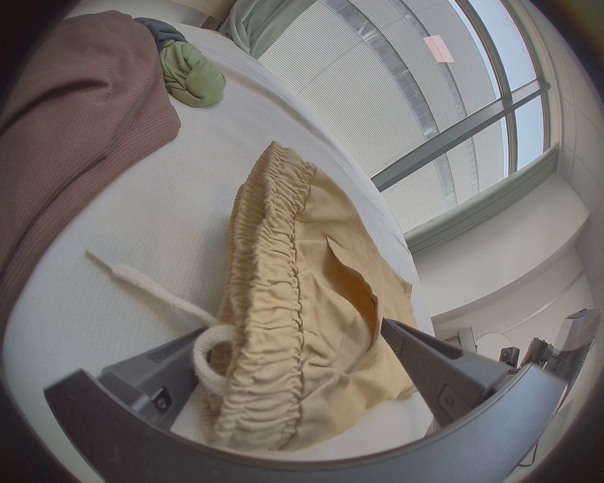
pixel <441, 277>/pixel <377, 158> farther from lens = pixel <441, 277>
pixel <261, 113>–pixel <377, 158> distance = 1.267 m
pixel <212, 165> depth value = 0.125 m
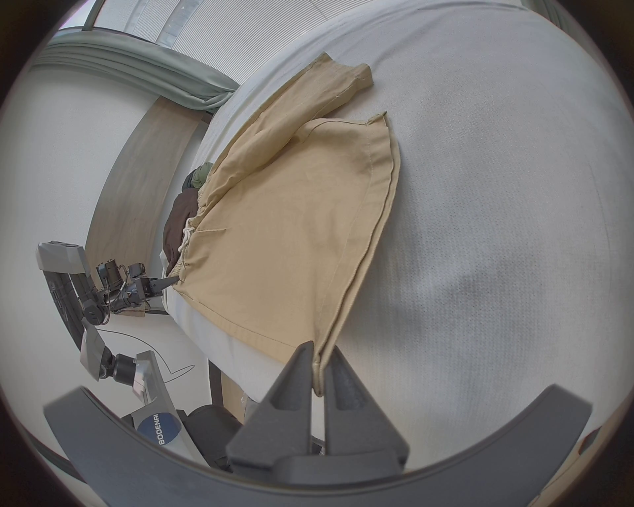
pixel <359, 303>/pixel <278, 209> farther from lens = pixel <278, 209>
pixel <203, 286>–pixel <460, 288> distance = 0.355 m
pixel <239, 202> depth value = 0.265 m
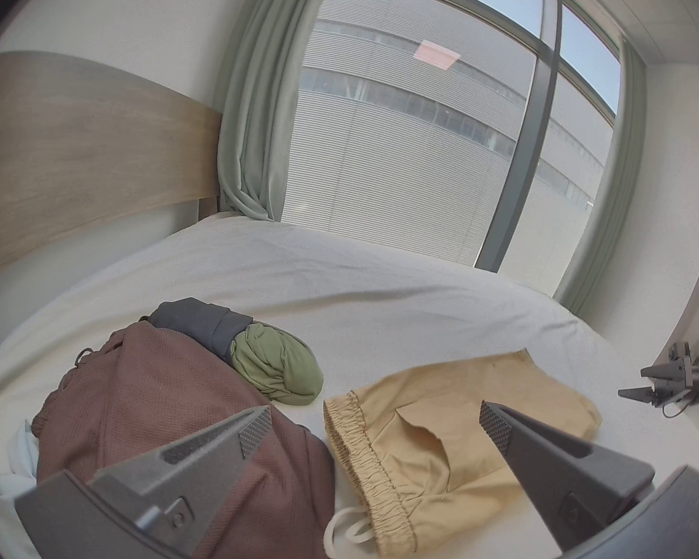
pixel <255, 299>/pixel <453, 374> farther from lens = pixel <255, 299>
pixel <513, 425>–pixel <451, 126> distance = 1.433 m
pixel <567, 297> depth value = 1.238 m
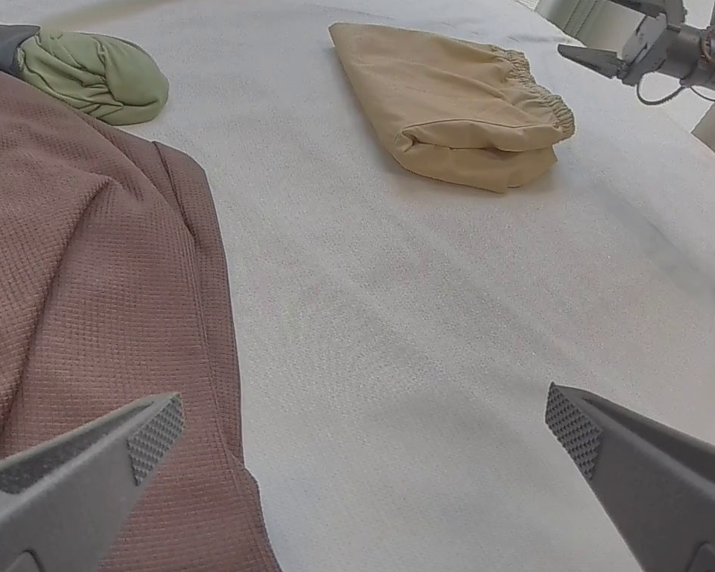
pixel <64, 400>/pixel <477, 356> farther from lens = pixel <477, 356>
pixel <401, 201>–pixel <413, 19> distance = 0.489 m
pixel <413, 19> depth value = 0.579 m
